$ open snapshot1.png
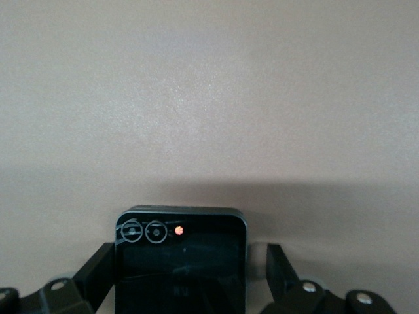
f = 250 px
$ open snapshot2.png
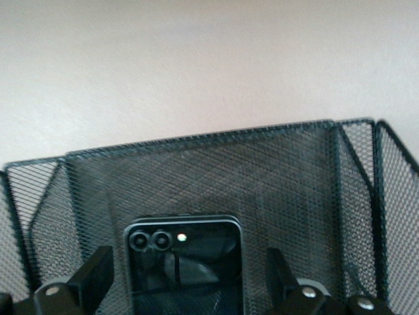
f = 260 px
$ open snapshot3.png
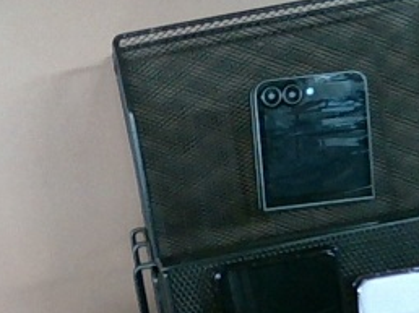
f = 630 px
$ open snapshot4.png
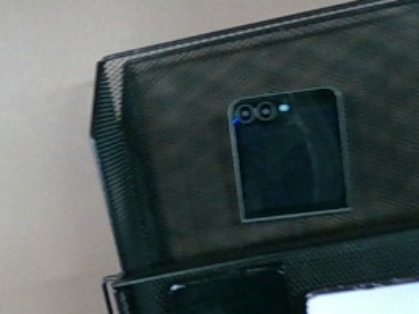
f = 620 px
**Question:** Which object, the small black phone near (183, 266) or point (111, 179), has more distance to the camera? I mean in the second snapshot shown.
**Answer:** Point (111, 179), it's more distant.

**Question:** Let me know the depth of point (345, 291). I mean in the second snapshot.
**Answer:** About 22.4 centimeters from the camera.

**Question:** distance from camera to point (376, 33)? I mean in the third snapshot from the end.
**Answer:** Looks like 21.8 centimeters.

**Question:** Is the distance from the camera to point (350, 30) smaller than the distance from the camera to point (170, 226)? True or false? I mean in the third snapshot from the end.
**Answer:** false

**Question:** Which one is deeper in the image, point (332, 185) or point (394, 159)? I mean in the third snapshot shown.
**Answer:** Point (394, 159) is further away.

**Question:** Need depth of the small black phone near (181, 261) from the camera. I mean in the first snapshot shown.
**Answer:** Around 13.3 centimeters.

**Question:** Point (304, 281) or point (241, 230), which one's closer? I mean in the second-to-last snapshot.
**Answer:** Point (304, 281) is closer.

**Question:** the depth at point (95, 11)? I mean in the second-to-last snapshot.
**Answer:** Close to 47.3 centimeters.

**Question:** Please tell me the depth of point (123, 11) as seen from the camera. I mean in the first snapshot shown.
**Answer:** Roughly 15.3 centimeters from the viewpoint.

